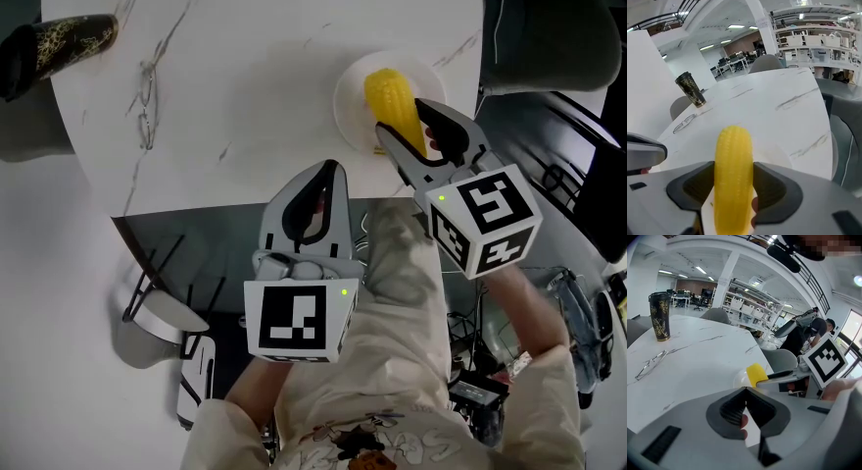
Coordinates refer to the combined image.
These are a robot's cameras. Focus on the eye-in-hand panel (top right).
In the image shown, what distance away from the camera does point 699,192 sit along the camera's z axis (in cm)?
6.4

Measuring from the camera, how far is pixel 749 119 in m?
0.23

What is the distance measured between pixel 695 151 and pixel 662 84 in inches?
46.67

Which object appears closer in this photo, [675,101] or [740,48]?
[675,101]

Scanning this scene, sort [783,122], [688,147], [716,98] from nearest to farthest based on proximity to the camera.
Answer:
[783,122] → [688,147] → [716,98]

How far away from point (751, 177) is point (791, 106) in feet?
0.64

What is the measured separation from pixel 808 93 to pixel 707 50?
587.6 centimetres

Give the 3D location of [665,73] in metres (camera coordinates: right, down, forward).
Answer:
(-1.037, -0.622, 0.762)

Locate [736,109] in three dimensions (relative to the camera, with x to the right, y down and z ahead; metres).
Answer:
(-0.024, -0.025, 0.277)

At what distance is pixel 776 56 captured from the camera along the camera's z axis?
155.7 centimetres

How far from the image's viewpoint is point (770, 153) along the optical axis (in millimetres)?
143

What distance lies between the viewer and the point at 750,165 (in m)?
0.10

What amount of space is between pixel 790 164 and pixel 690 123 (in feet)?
1.21

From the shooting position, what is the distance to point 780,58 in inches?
59.41

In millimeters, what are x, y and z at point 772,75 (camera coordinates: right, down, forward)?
(147, -213, 399)

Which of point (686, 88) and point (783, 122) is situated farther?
point (686, 88)

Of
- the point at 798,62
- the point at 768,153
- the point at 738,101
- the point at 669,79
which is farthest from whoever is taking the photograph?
the point at 798,62

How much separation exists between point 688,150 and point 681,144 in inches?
2.47

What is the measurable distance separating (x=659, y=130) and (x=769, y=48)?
7.996ft

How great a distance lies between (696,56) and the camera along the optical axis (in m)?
3.31

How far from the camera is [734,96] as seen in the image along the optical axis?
0.36 metres

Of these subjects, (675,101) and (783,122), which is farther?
(675,101)

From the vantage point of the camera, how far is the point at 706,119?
0.966 feet
